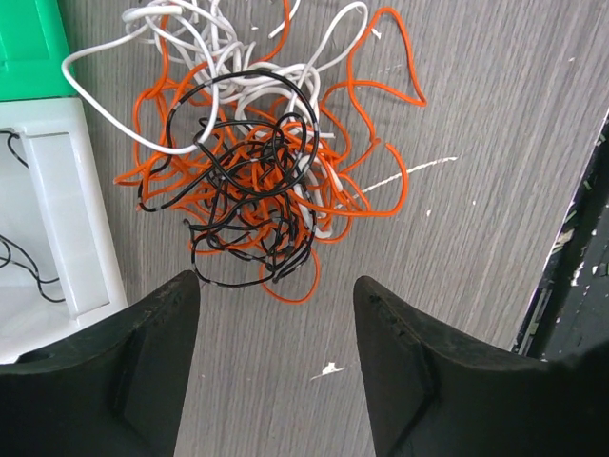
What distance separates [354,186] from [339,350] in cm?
10.7

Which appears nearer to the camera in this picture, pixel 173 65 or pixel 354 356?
pixel 173 65

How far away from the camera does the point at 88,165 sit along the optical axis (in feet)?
0.64

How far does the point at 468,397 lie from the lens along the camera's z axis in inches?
2.31

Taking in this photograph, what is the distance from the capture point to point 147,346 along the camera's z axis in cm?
8.9

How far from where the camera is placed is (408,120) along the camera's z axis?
208 millimetres

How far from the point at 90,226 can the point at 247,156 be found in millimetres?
92

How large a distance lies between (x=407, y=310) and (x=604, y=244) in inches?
6.78

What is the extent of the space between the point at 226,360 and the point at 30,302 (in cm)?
12.1

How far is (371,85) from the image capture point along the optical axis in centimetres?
20.1

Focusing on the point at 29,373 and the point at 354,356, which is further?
the point at 354,356

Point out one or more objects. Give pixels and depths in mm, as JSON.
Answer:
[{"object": "white bin", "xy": [68, 190], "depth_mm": 192}]

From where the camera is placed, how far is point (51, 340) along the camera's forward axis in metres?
0.19

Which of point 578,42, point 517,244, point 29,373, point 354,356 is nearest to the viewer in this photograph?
point 29,373

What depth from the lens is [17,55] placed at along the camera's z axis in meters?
0.17

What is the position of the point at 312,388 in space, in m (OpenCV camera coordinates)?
(0.005, 0.103, 0.263)

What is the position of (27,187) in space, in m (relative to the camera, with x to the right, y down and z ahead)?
(-0.161, -0.024, 0.229)

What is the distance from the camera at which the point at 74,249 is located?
0.650ft
